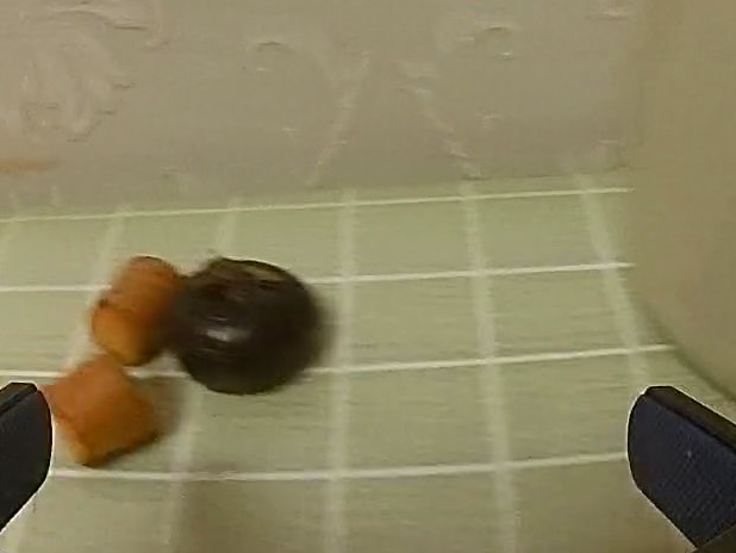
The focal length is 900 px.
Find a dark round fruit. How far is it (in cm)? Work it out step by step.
Position in the image: (245, 325)
Endpoints: (167, 325), (320, 325)
Apparent size = 320 - 167 = 153 px
Real size ~ 3.9 cm
Depth = focal length * real size / apparent size = 900 * 3.9 / 153 = 22.9 cm
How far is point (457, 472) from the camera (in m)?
0.197
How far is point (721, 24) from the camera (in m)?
0.165
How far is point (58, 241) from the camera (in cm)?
28.1
